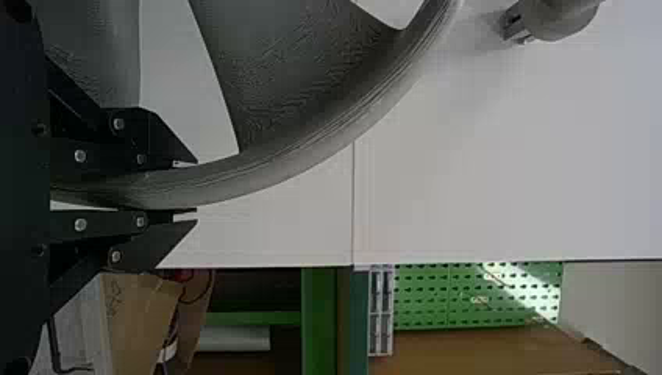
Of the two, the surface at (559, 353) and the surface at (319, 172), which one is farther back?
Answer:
the surface at (559, 353)
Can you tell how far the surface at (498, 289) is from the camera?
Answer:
~1387mm
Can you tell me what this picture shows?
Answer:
A black gripper is closed around the rim of a large grey wheel-like object with broad spokes, in front of a pale surface.
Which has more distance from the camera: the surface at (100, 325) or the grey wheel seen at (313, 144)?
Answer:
the surface at (100, 325)
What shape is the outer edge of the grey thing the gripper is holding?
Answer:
It is curved like part of a circle.
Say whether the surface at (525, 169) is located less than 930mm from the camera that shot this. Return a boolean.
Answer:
true
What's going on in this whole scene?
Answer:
A black two-fingered gripper is holding the curved rim of a grey object that looks like a wheel, with a plain white surface behind it. Beyond the edge of that surface there are green panels with rows of holes, a green frame, some cardboard and a brown surface. A patch of bright light falls across the green panel.
